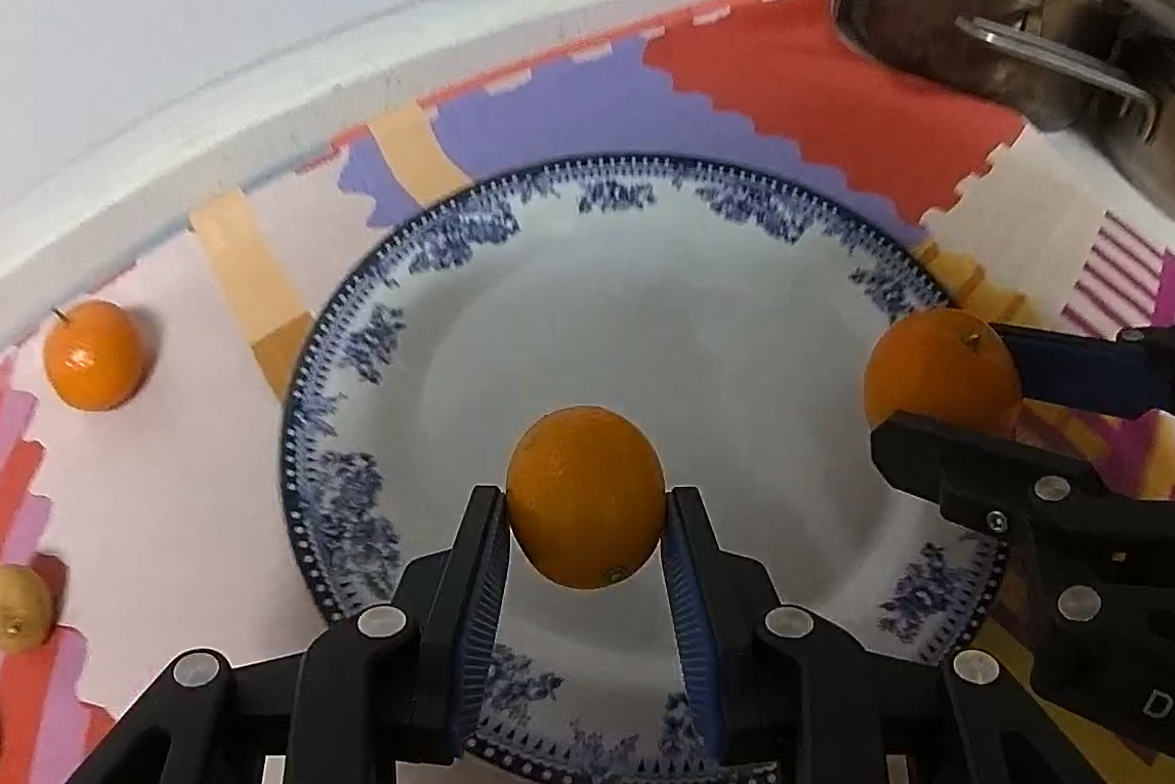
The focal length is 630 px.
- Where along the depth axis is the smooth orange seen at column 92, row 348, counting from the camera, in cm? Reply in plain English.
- The smooth orange seen at column 92, row 348 sits about 16.5 centimetres away.
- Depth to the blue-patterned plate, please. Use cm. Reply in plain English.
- Approximately 20.9 centimetres.
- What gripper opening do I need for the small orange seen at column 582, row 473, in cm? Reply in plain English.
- It measures about 2.8 centimetres.
